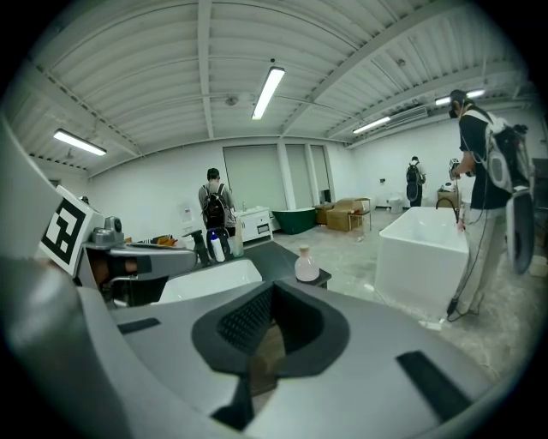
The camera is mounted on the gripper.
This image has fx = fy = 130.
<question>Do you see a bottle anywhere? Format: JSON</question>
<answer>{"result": true}</answer>
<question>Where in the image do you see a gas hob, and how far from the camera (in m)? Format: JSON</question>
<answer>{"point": null, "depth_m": null}</answer>
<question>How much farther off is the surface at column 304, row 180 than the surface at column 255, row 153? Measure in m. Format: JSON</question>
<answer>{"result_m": 0.64}</answer>
